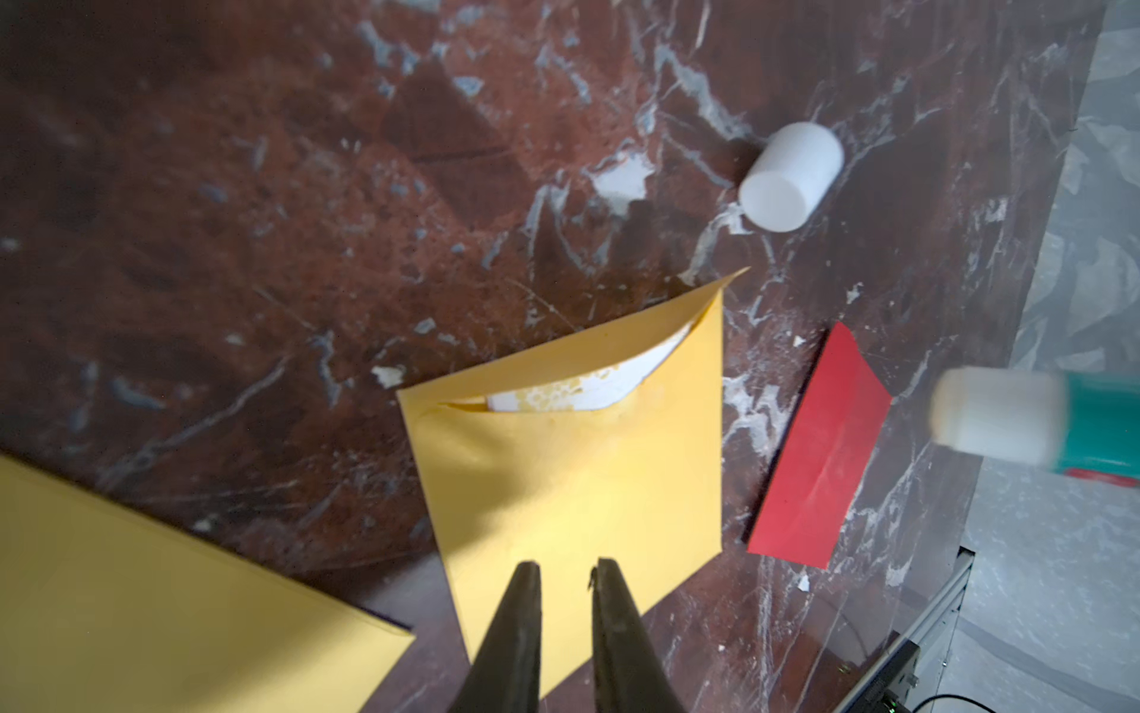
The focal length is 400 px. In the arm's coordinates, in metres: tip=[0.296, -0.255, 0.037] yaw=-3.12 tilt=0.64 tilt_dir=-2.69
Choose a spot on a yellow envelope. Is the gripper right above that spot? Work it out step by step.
Yellow envelope: at (573, 470)
Spot straight below the gripper: (522, 529)
Gap right in the image ≈ 0.017 m
Gap up in the image ≈ 0.013 m
Image right, in the arm's axes = (cos(yaw), sin(yaw)) = (cos(-3.12), sin(-3.12)) = (-1.000, -0.022)
Image up, in the arm's axes = (-sin(yaw), cos(yaw)) = (0.022, -1.000)
Move = gap right * image right + gap up * image up = 0.017 * (-1.000, -0.022) + 0.013 * (0.022, -1.000) = (-0.017, -0.013) m
Goal = tip + move = (0.296, -0.255) + (-0.017, -0.013) = (0.279, -0.268) m
Length of the move = sqrt((-0.017)^2 + (-0.013)^2) = 0.021 m
Lined up (within 0.02 m)? 0.021 >= 0.02, so no
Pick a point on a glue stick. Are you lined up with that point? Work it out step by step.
Glue stick: at (1036, 426)
Spot straight below the gripper: (522, 529)
Gap right in the image ≈ 0.091 m
Gap up in the image ≈ 0.034 m
Image right, in the arm's axes = (cos(yaw), sin(yaw)) = (cos(-3.12), sin(-3.12)) = (-1.000, -0.022)
Image up, in the arm's axes = (-sin(yaw), cos(yaw)) = (0.022, -1.000)
Move = gap right * image right + gap up * image up = 0.091 * (-1.000, -0.022) + 0.034 * (0.022, -1.000) = (-0.090, -0.036) m
Goal = tip + move = (0.296, -0.255) + (-0.090, -0.036) = (0.206, -0.291) m
Length of the move = sqrt((-0.090)^2 + (-0.036)^2) = 0.097 m
Lined up (within 0.02 m)? 0.097 >= 0.02, so no
